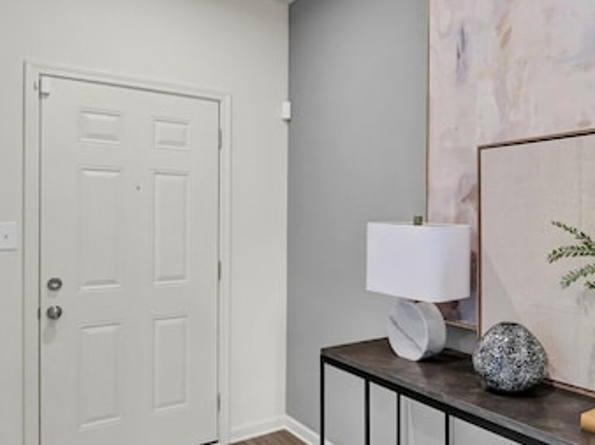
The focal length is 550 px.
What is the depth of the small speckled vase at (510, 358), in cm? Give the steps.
Endpoints: (472, 358), (548, 359)
Physical size ≈ 21.7 cm
Size in the image = √((548 - 472)² + (359 - 358)²) = 76 px
Distance from the camera = focal length · physical size / size in the image = 550 · 21.7 / 76 = 157.0 cm
